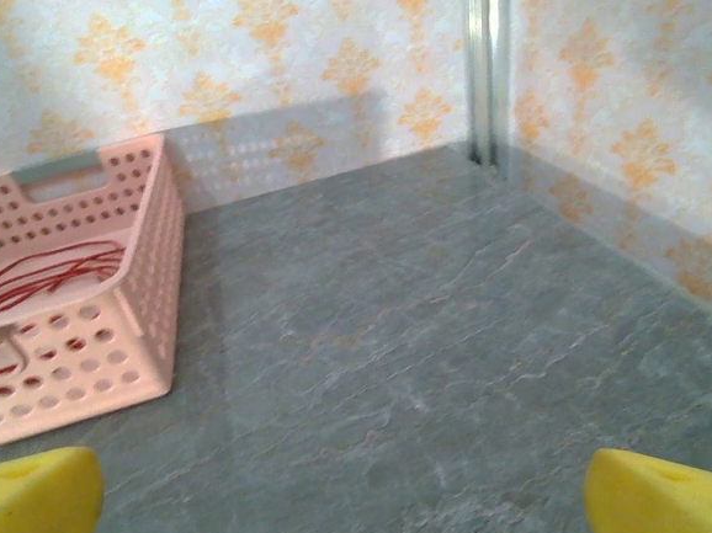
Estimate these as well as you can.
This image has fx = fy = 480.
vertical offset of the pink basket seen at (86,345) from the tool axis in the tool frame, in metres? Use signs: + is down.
0.057

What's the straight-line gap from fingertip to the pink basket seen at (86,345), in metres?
0.195

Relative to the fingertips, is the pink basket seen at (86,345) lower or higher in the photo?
higher

